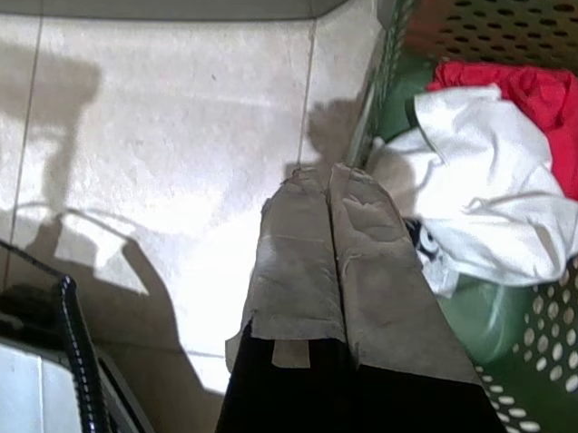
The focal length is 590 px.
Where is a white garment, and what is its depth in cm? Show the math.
Pixel: (463, 174)
Endpoints: (416, 117), (564, 268)
Span in pixels = √((564 - 416)² + (268 - 117)²) = 211 px
Real span ≈ 21.2 cm
Distance = focal length × real span / span in pixels = 590 × 21.2 / 211 = 59.3 cm
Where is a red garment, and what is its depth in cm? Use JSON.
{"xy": [548, 93], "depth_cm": 59.2}
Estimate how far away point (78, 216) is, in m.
0.735
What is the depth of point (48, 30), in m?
0.743
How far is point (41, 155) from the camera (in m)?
0.739
